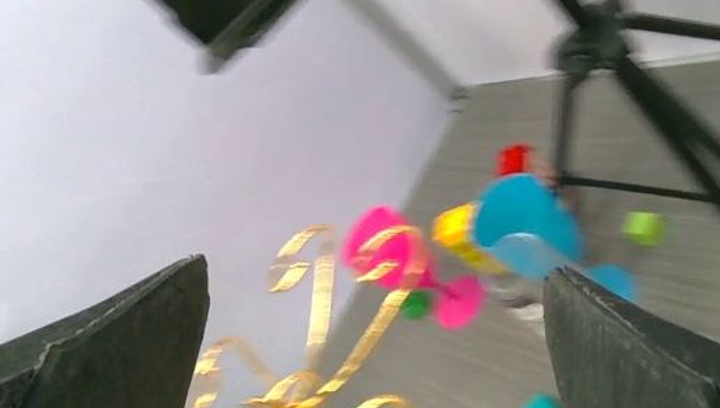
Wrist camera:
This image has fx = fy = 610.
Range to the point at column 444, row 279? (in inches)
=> 31.9 in
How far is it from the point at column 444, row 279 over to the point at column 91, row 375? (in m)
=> 0.739 m
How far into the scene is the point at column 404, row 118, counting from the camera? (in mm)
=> 1070 mm
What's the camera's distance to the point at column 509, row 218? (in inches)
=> 22.9 in
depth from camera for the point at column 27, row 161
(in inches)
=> 31.0 in
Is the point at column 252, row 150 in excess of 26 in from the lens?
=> Yes
